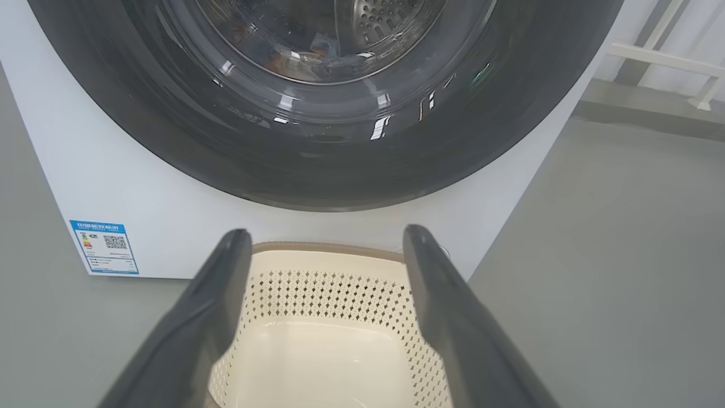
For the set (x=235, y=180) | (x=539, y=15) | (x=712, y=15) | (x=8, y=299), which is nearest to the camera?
(x=539, y=15)

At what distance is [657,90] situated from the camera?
4.373ft

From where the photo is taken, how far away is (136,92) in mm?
310

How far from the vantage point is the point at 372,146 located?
38.2 cm

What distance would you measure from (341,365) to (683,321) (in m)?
0.59

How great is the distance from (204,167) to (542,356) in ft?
1.75

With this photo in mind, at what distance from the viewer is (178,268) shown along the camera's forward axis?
0.53 metres

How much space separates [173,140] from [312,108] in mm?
139

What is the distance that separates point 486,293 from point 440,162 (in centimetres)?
34.7

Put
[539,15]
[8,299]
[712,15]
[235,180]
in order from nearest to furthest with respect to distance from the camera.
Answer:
[539,15] < [235,180] < [8,299] < [712,15]

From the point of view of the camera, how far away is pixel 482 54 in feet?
1.10

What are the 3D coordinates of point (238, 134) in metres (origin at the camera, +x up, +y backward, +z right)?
(0.066, -0.357, -0.119)

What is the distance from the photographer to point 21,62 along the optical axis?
0.31 meters

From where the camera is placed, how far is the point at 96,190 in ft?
1.37

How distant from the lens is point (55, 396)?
42.3cm

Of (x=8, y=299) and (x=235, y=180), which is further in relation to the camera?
(x=8, y=299)

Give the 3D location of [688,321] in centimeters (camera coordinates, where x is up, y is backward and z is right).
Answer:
(-20.0, -68.4, 55.6)

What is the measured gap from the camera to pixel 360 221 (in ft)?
1.65

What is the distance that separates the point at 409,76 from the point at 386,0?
7.6cm

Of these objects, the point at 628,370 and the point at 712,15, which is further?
the point at 712,15

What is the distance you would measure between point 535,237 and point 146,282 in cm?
69.4

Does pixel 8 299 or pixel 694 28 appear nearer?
pixel 8 299

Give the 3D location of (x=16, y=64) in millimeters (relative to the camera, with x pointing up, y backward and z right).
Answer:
(126, -311, -316)
